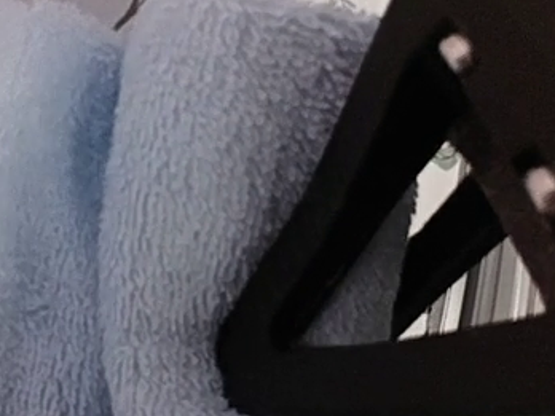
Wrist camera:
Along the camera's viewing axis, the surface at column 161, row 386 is 7.6 centimetres out.
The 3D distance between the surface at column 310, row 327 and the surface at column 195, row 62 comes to 4.2 centimetres.
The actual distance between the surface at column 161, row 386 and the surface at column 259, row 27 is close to 5.5 centimetres.
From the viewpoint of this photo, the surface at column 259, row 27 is 7.8 centimetres away.
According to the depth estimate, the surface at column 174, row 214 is 7.7 centimetres from the camera.
